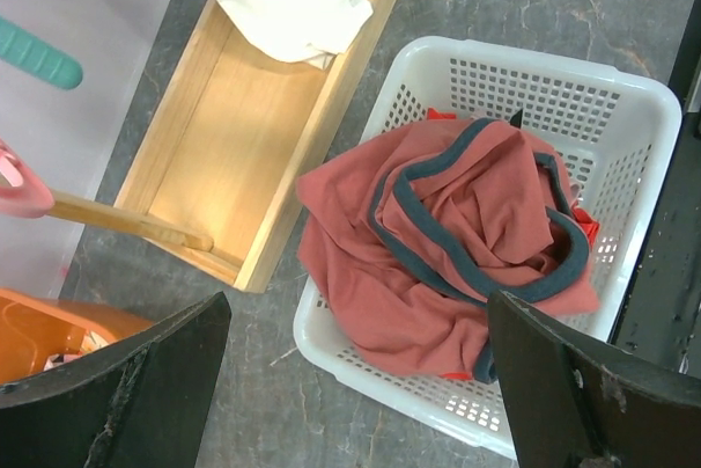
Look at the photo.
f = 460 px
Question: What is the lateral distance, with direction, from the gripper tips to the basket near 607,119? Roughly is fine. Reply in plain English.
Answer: Measured sideways from the fingers, the position of the basket is 242 mm to the right.

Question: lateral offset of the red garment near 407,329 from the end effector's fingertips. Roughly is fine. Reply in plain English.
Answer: The lateral offset of the red garment near 407,329 from the gripper fingertips is 44 mm to the right.

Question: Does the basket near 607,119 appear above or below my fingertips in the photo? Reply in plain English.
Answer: In the photo, the basket near 607,119 is above the fingertips.

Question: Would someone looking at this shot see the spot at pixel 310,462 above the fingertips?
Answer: No.

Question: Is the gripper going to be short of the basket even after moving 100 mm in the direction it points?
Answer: yes

